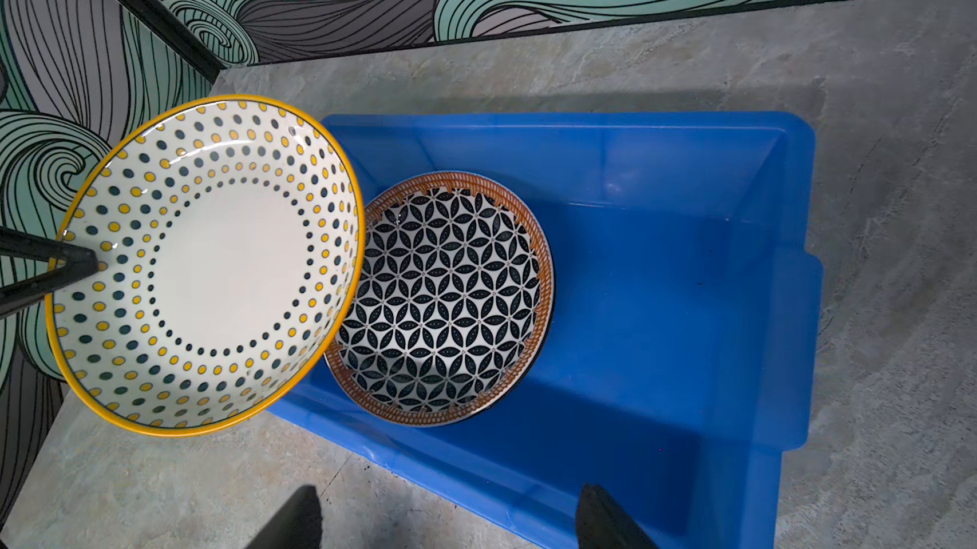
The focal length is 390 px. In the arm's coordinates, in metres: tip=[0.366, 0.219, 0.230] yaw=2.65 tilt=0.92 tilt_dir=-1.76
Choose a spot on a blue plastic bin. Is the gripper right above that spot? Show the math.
Blue plastic bin: at (657, 404)
Where the gripper would land: (551, 473)
Error right in the image: about 0.076 m
Error up in the image: about 0.042 m
Image right, in the arm's axes = (cos(yaw), sin(yaw)) = (cos(2.65), sin(2.65)) = (-0.882, 0.472)
Image up, in the arm's axes = (-sin(yaw), cos(yaw)) = (-0.472, -0.882)
Move = error right * image right + error up * image up = 0.076 * (-0.882, 0.472) + 0.042 * (-0.472, -0.882) = (-0.087, -0.001) m
Target = tip + move = (0.366, 0.219) + (-0.087, -0.001) = (0.279, 0.218) m
Distance to move = sqrt((-0.087)^2 + (-0.001)^2) = 0.087 m
Lined up (within 0.02 m)? 0.087 >= 0.02, so no
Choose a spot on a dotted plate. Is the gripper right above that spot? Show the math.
Dotted plate: at (214, 214)
Where the gripper would land: (551, 473)
Error right in the image: about -0.197 m
Error up in the image: about 0.160 m
Image right, in the arm's axes = (cos(yaw), sin(yaw)) = (cos(2.65), sin(2.65)) = (-0.882, 0.472)
Image up, in the arm's axes = (-sin(yaw), cos(yaw)) = (-0.472, -0.882)
Move = error right * image right + error up * image up = -0.197 * (-0.882, 0.472) + 0.160 * (-0.472, -0.882) = (0.098, -0.234) m
Target = tip + move = (0.366, 0.219) + (0.098, -0.234) = (0.464, -0.015) m
Distance to move = sqrt(0.098^2 + (-0.234)^2) = 0.254 m
Lined up (within 0.02 m)? 0.254 >= 0.02, so no
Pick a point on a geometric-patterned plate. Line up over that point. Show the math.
Geometric-patterned plate: at (443, 328)
Where the gripper would land: (551, 473)
Error right in the image: about -0.076 m
Error up in the image: about 0.107 m
Image right, in the arm's axes = (cos(yaw), sin(yaw)) = (cos(2.65), sin(2.65)) = (-0.882, 0.472)
Image up, in the arm's axes = (-sin(yaw), cos(yaw)) = (-0.472, -0.882)
Move = error right * image right + error up * image up = -0.076 * (-0.882, 0.472) + 0.107 * (-0.472, -0.882) = (0.017, -0.130) m
Target = tip + move = (0.366, 0.219) + (0.017, -0.130) = (0.383, 0.089) m
Distance to move = sqrt(0.017^2 + (-0.130)^2) = 0.131 m
Already lined up (within 0.02 m)? 0.131 >= 0.02, so no
